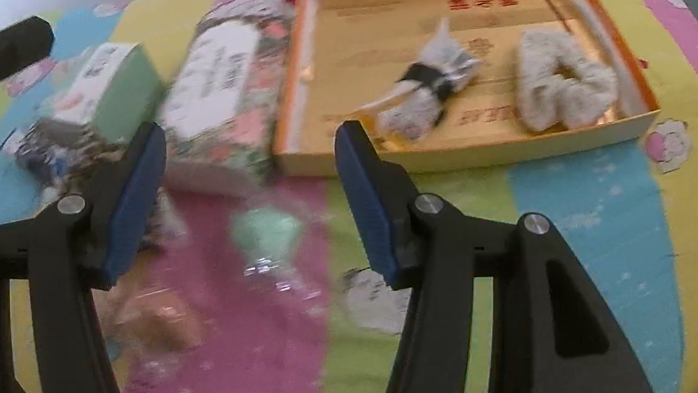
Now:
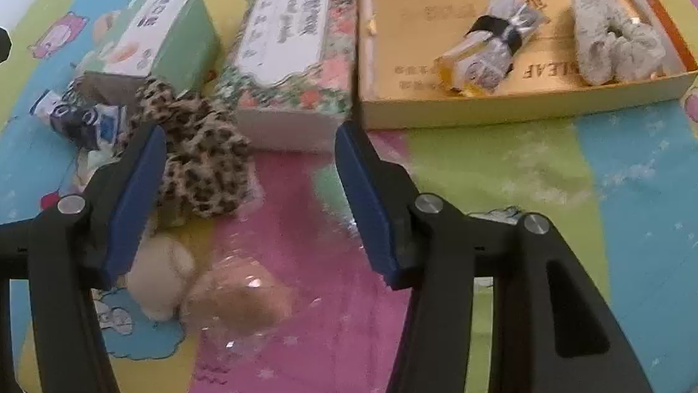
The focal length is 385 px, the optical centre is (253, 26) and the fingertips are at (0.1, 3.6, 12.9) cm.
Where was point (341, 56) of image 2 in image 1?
[258, 111]
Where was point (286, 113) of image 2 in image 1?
[198, 165]
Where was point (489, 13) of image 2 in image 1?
[420, 61]
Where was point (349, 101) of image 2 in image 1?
[262, 154]
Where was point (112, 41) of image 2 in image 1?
[64, 88]
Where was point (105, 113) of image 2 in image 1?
[58, 154]
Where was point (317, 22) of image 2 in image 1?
[239, 77]
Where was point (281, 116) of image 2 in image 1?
[194, 167]
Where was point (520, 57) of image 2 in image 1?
[455, 103]
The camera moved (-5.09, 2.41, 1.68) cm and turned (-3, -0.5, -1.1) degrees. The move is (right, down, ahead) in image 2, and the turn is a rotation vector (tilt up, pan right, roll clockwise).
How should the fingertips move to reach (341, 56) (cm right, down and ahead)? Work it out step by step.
Match in image 1: (258, 111)
Lens distortion: small
Corrected for the turn = (258, 111) rotated by (3, 0.5, 1.1) degrees = (260, 90)
Parallax in x = 260 − 341 = -81 px
Pixels from centre = 260 − 253 = 7 px
Depth = (focal length × move right − pixels from centre × move ahead) ÷ parallax = (385 × (-5.09) − 7 × 1.68) ÷ (-81) = (-1959.65 − 11.76) ÷ (-81) = -1971.41 ÷ (-81) = 24.3 cm
Right of the camera = (x − centre x) × depth ÷ focal length = (341 − 253) × 24.3 ÷ 385 = 5.6 cm
Down from the camera = (y − centre y) × depth ÷ focal length = (56 − 26) × 24.3 ÷ 385 = 1.9 cm
From the fingertips = (right, down, depth) − fingertips = (5.6, 1.9, 24.3) − (0.1, 3.6, 12.9) = (5.5, -1.7, 11.4) cm
Would closing now pinch that exact spot? no
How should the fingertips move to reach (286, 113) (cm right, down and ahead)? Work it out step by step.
Match in image 1: (198, 165)
Lens distortion: small
Corrected for the turn = (198, 165) rotated by (3, 0.5, 1.1) degrees = (200, 141)
Parallax in x = 200 − 286 = -86 px
Pixels from centre = 200 − 253 = -53 px
Depth = (focal length × move right − pixels from centre × move ahead) ÷ parallax = (385 × (-5.09) − (-53) × 1.68) ÷ (-86) = (-1959.65 − (-89.04)) ÷ (-86) = -1870.61 ÷ (-86) = 21.8 cm
Right of the camera = (x − centre x) × depth ÷ focal length = (286 − 253) × 21.8 ÷ 385 = 1.9 cm
Down from the camera = (y − centre y) × depth ÷ focal length = (113 − 26) × 21.8 ÷ 385 = 4.9 cm
From the fingertips = (right, down, depth) − fingertips = (1.9, 4.9, 21.8) − (0.1, 3.6, 12.9) = (1.8, 1.3, 8.9) cm
Would closing now pinch that exact spot? no
